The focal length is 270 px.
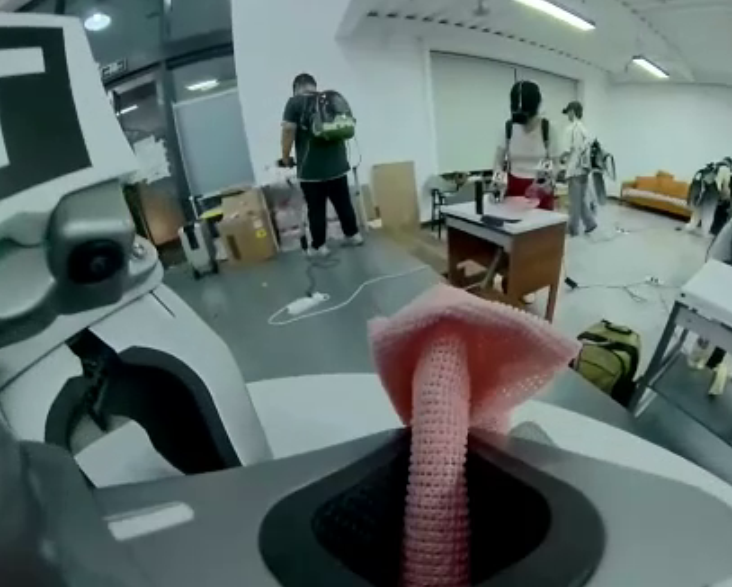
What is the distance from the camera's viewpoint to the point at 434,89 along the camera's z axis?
3263 millimetres

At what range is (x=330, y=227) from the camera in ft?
10.242

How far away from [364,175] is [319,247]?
137.7 cm

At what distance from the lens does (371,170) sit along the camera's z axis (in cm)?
344.7

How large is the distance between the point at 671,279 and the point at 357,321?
9.786 ft

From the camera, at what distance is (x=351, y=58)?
2790 millimetres

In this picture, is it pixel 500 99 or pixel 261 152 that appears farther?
pixel 500 99

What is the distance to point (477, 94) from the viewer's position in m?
3.434

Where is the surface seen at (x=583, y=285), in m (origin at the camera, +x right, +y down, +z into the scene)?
(1.889, -0.071, 1.876)

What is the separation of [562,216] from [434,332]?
1479mm

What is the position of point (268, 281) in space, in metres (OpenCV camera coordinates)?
(-0.864, -0.102, 2.444)

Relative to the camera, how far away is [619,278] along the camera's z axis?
1821 mm

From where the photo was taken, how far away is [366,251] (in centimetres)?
265.1

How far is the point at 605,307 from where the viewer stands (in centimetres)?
156.6

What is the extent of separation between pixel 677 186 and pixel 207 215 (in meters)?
7.794

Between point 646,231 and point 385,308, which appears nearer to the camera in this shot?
point 385,308

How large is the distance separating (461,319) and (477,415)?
4.2 centimetres

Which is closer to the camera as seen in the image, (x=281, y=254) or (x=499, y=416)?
(x=499, y=416)

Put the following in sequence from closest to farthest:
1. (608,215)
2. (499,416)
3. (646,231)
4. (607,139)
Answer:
(499,416), (646,231), (608,215), (607,139)

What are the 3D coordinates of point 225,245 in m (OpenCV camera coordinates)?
(-1.470, -0.483, 2.790)

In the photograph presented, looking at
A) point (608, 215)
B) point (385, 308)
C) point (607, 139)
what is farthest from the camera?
point (607, 139)

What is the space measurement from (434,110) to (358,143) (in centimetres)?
127.8

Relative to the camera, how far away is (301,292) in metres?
2.123
